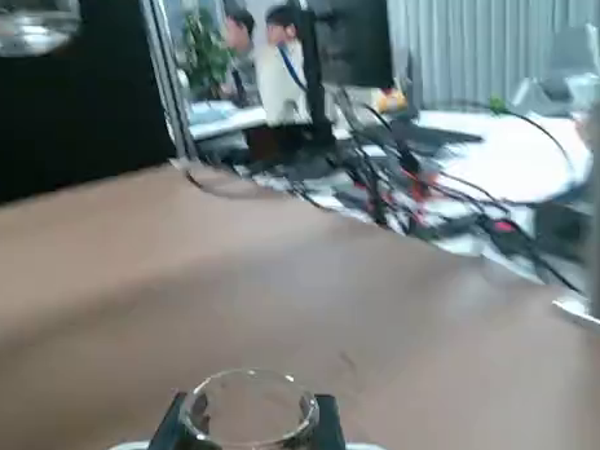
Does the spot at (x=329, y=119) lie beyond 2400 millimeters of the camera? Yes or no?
no
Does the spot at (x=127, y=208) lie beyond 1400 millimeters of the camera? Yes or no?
no
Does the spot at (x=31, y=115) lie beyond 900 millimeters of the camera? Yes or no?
yes
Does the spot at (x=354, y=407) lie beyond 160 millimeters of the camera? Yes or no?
yes
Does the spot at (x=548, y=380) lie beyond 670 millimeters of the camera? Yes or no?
no
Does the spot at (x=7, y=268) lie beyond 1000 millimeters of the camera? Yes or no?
no
